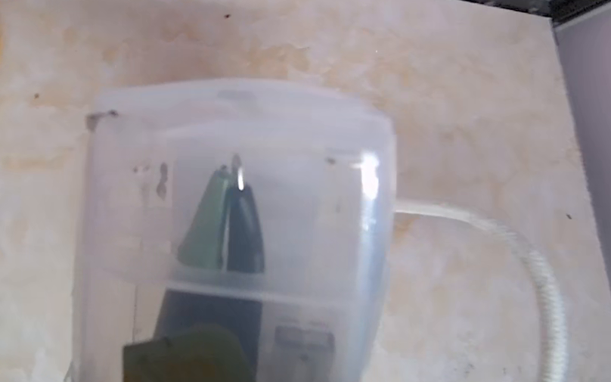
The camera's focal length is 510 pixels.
Tell me the distance between the camera and point 433,153. Measure in centimetres.
62.0
I need to know which of point 512,299 and point 21,209 is farther from the camera.
point 512,299
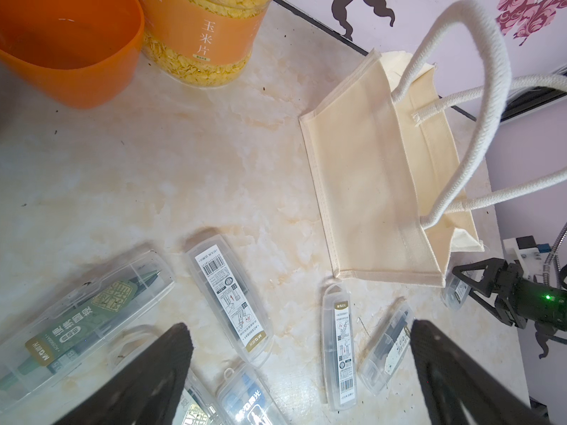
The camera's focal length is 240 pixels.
Tell me the distance between the camera and the orange cup at 55,48. Measure in centimetres.
24.1
I need to know which of point 461,397 and point 195,144 is farther from the camera.
point 195,144
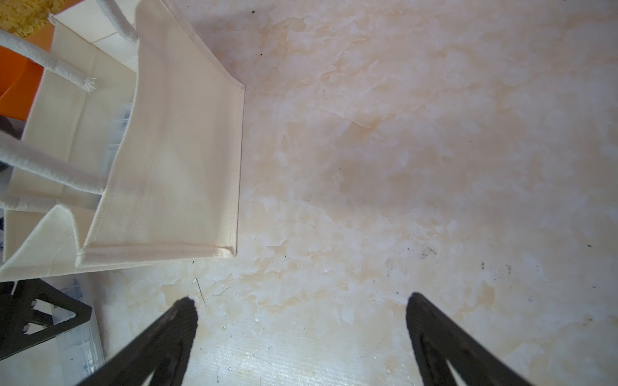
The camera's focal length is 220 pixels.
Tell me the distance between the camera and the bag at 181,150. Measure in centimetres.
21.2
I need to know which of point 129,218 and point 176,298 is farther from the camera.
point 176,298
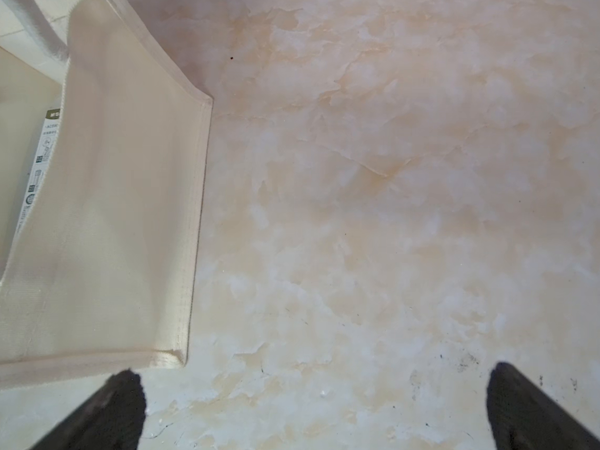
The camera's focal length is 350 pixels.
Tell me the distance between the camera and point 335,166. Measure in centimetres.
33.3
I need to know which of the bag at 106,212 and point 113,430 is farther from the camera.
bag at 106,212
